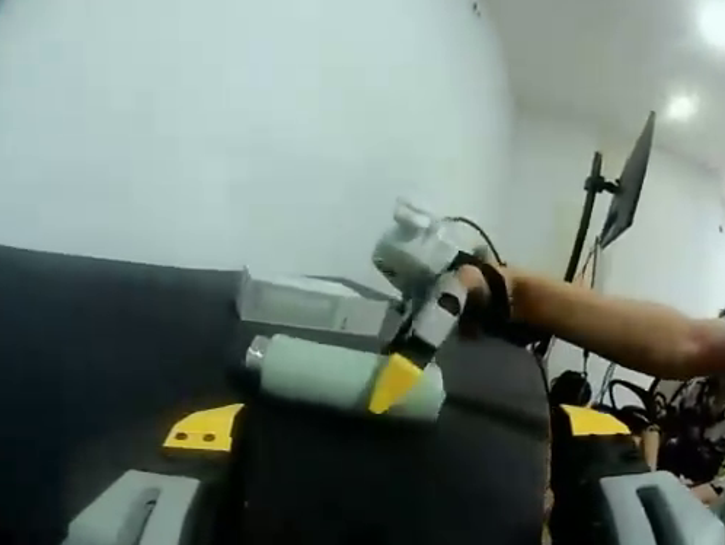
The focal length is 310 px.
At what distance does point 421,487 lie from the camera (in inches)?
7.32

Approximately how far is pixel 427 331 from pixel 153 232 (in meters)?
0.538

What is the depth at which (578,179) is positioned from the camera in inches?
77.73

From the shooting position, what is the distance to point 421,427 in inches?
10.72

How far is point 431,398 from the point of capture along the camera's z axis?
0.240m

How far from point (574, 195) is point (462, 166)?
4.084ft

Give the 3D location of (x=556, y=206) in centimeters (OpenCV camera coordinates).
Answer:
(155.5, -54.5, 208.8)

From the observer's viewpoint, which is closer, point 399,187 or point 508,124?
point 399,187

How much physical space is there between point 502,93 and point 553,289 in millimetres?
2150

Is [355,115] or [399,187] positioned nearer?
[355,115]

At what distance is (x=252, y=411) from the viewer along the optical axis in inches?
8.89

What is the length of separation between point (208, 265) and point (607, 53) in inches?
90.06

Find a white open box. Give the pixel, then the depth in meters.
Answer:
(309,306), 0.454 meters

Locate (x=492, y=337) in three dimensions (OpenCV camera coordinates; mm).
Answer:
(362, 182, 793)

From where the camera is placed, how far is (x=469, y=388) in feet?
1.317

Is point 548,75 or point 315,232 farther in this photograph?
point 548,75

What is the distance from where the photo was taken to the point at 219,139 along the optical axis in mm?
540

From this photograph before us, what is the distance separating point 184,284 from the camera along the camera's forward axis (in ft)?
1.529

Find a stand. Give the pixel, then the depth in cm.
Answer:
(583, 229), 85.4 cm
